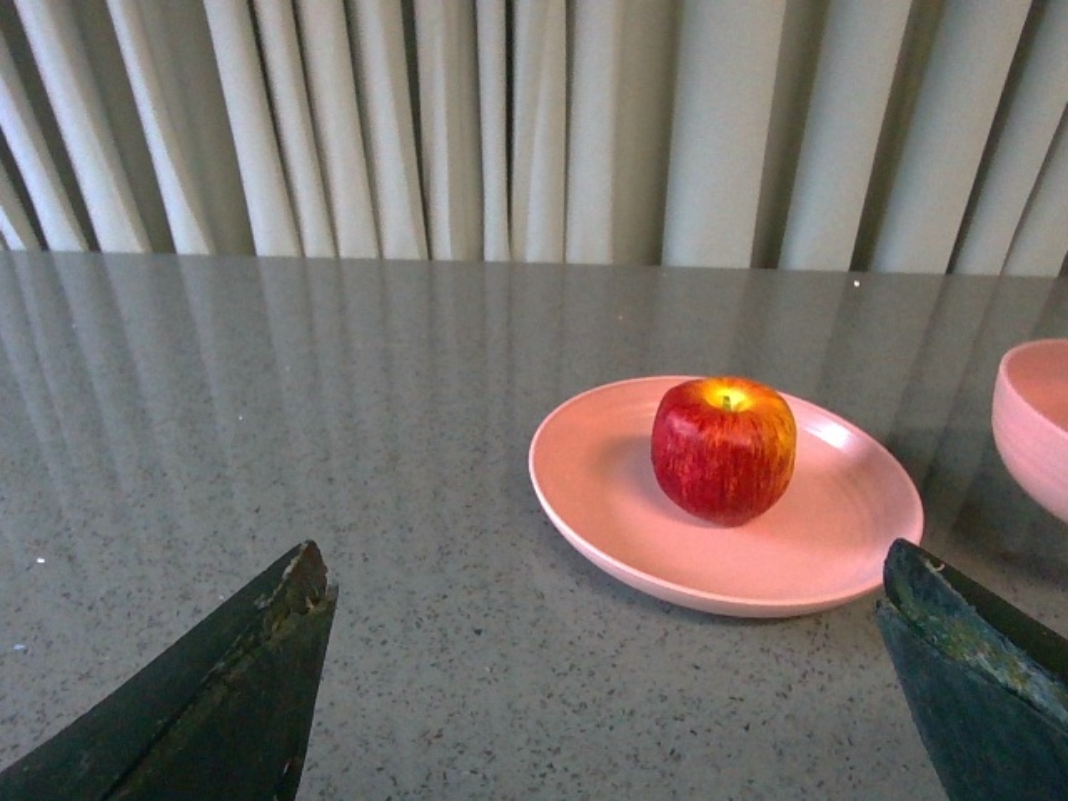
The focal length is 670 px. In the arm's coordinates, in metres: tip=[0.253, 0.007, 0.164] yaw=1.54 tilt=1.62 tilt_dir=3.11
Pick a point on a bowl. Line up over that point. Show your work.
Bowl: pixel (1028, 418)
Spot straight below the gripper: below the image
Gap right in the image ≈ 0.207 m
Gap up in the image ≈ 0.169 m
Image right, in the arm's axes = (cos(yaw), sin(yaw)) = (cos(1.54), sin(1.54)) = (0.031, 1.000)
Image up, in the arm's axes = (-sin(yaw), cos(yaw)) = (-1.000, 0.031)
Move = gap right × image right + gap up × image up = 0.207 × (0.031, 1.000) + 0.169 × (-1.000, 0.031) = (-0.163, 0.212) m
Target = tip + move = (0.253, 0.007) + (-0.163, 0.212) = (0.090, 0.219) m
Distance to move = √((-0.163)² + 0.212²) = 0.267 m
Already lined up (within 0.02 m)? 0.267 ≥ 0.02, so no
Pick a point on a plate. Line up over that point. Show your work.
Plate: pixel (810, 554)
Spot straight below the gripper: below the image
Gap right in the image ≈ 0.129 m
Gap up in the image ≈ 0.169 m
Image right, in the arm's axes = (cos(yaw), sin(yaw)) = (cos(1.54), sin(1.54)) = (0.031, 1.000)
Image up, in the arm's axes = (-sin(yaw), cos(yaw)) = (-1.000, 0.031)
Move = gap right × image right + gap up × image up = 0.129 × (0.031, 1.000) + 0.169 × (-1.000, 0.031) = (-0.165, 0.134) m
Target = tip + move = (0.253, 0.007) + (-0.165, 0.134) = (0.088, 0.141) m
Distance to move = √((-0.165)² + 0.134²) = 0.213 m
Already lined up (within 0.02 m)? 0.213 ≥ 0.02, so no
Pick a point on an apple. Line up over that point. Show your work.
Apple: pixel (725, 429)
Spot straight below the gripper: below the image
Gap right in the image ≈ 0.081 m
Gap up in the image ≈ 0.184 m
Image right, in the arm's axes = (cos(yaw), sin(yaw)) = (cos(1.54), sin(1.54)) = (0.031, 1.000)
Image up, in the arm's axes = (-sin(yaw), cos(yaw)) = (-1.000, 0.031)
Move = gap right × image right + gap up × image up = 0.081 × (0.031, 1.000) + 0.184 × (-1.000, 0.031) = (-0.181, 0.087) m
Target = tip + move = (0.253, 0.007) + (-0.181, 0.087) = (0.072, 0.094) m
Distance to move = √((-0.181)² + 0.087²) = 0.201 m
Already lined up (within 0.02 m)? 0.201 ≥ 0.02, so no
